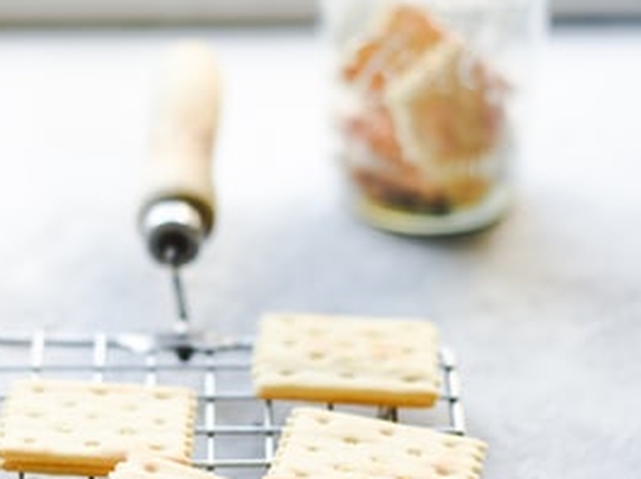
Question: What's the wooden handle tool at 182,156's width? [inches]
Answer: approximately 0.8 in

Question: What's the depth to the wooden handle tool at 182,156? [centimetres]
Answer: approximately 89.0 cm

